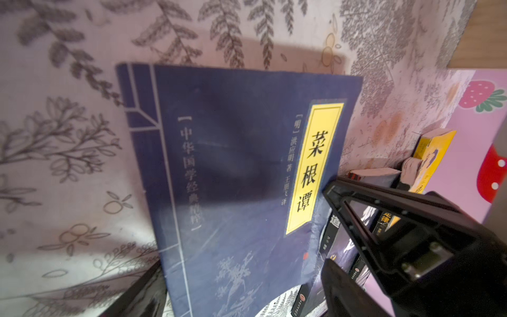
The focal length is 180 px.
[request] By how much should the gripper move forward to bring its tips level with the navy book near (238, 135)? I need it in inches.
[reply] Something like 0.8 in.
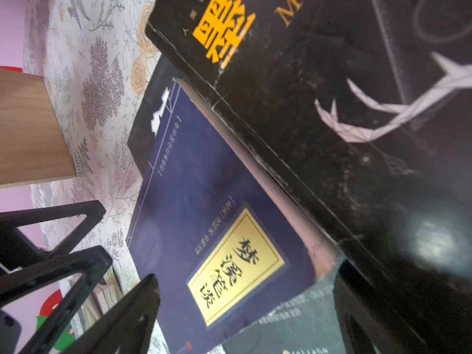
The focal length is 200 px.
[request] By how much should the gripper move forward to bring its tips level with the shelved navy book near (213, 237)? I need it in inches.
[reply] Something like 1.1 in.
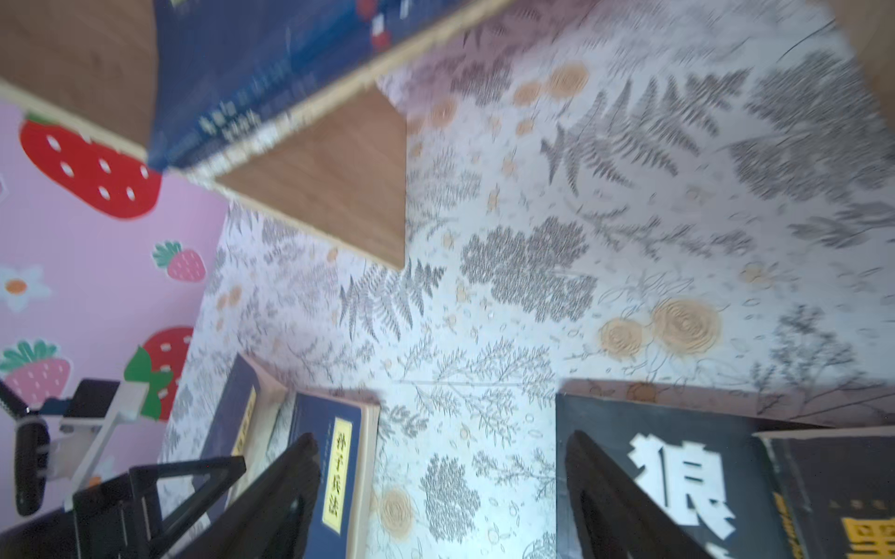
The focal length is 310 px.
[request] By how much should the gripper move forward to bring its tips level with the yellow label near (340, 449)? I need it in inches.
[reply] Something like 6.0 in.
